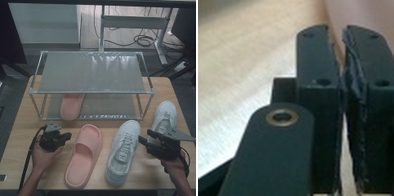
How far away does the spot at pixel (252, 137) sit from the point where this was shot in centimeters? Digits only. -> 7.0
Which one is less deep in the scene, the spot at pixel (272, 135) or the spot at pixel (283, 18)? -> spot at pixel (272, 135)
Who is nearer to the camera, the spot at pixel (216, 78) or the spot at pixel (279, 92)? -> spot at pixel (279, 92)
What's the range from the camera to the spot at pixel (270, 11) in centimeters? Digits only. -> 17.1
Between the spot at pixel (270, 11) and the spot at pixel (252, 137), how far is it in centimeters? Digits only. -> 11.1
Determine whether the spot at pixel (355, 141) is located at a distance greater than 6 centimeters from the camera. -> yes
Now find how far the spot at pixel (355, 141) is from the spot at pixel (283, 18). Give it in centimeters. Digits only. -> 10.0
